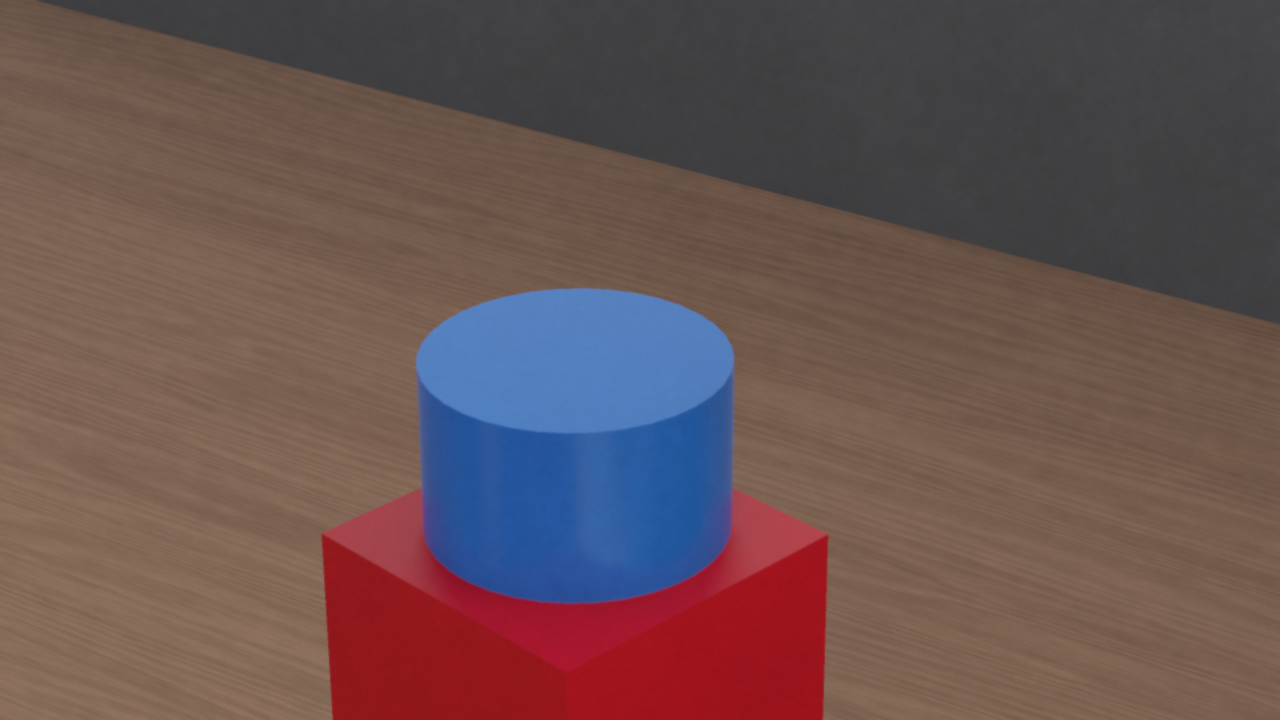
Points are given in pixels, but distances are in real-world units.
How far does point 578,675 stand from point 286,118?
0.691 metres

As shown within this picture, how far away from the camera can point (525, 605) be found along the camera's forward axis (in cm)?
38.0

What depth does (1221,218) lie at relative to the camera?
0.892 meters

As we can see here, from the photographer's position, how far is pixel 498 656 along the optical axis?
1.232 ft

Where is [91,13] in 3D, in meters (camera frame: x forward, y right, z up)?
(1.129, -0.205, 0.130)

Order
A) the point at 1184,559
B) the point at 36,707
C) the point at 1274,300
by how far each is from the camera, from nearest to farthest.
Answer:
the point at 36,707 < the point at 1184,559 < the point at 1274,300

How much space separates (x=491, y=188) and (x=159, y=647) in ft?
0.936

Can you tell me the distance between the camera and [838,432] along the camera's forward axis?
0.836m

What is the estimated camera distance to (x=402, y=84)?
3.460 feet

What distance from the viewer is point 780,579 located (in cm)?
39.1

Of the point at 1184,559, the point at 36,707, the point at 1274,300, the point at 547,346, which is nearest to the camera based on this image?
the point at 547,346

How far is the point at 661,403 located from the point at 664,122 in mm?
625

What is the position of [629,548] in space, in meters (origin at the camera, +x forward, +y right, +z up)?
(0.378, -0.001, -0.024)

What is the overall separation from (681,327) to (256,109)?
0.671 meters

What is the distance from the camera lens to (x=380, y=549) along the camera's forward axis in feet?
1.287

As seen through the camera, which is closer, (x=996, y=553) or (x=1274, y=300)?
(x=996, y=553)

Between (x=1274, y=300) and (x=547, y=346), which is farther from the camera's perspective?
(x=1274, y=300)

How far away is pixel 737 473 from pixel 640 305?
0.417m

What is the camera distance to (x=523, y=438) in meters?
0.371

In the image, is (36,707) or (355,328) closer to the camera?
(36,707)

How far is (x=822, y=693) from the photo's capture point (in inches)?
16.00

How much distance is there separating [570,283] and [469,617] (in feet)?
1.793

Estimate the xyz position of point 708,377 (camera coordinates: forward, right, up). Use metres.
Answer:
(0.382, 0.009, -0.002)
